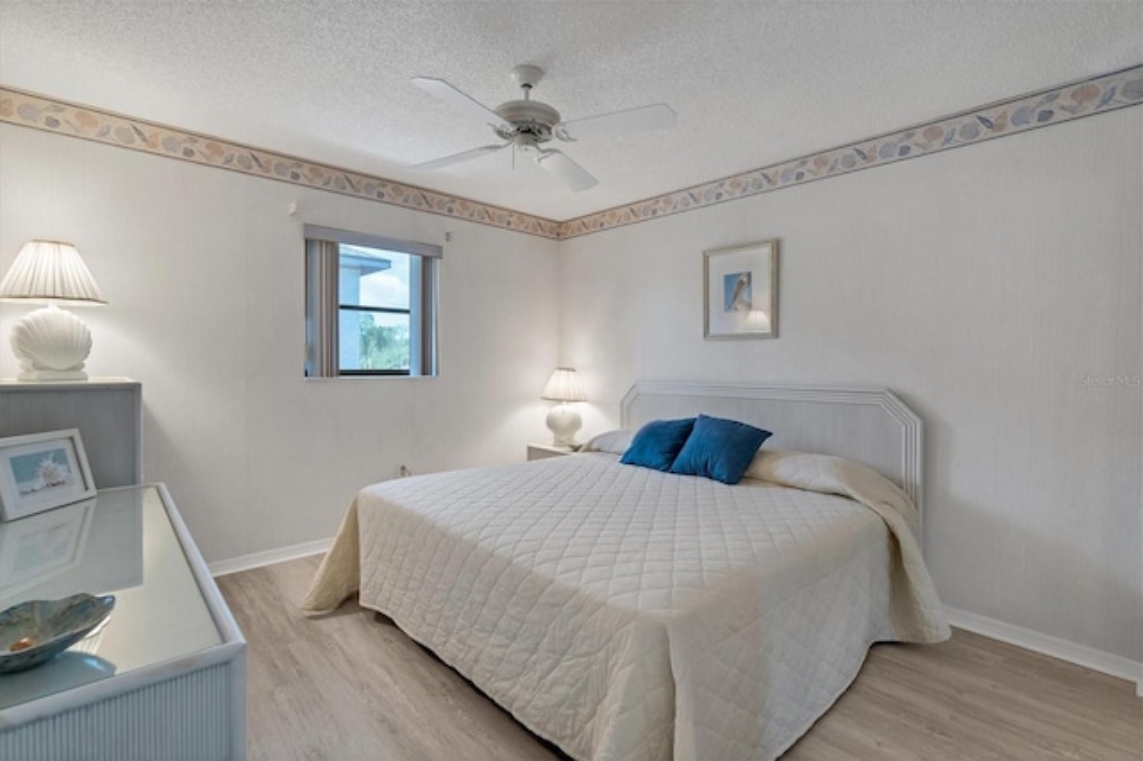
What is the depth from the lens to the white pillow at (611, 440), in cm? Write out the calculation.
Opposite edges: (580, 450), (636, 429)
Physical size across the line of sight ~ 41.3 cm
Apparent size = sqrt((636 - 580)**2 + (450 - 429)**2) = 60 px
Focal length ~ 560 px
Distance from the camera = focal length * physical size / apparent size = 560 * 41.3 / 60 = 385.5 cm
